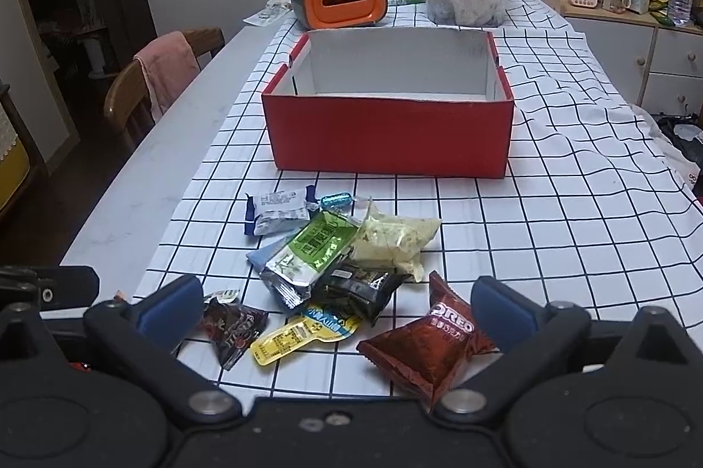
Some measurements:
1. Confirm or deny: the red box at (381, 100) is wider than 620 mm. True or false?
false
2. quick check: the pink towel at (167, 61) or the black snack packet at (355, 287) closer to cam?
the black snack packet
